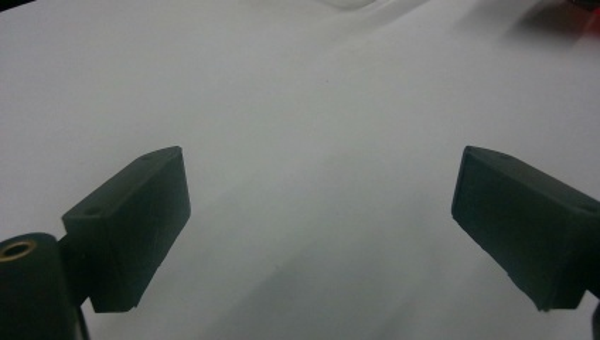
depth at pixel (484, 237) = 0.08m
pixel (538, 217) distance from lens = 0.07m
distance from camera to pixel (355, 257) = 0.13m
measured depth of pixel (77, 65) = 0.24m
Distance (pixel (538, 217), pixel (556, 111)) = 0.14m
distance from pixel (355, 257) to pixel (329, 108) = 0.09m
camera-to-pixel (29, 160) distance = 0.18m
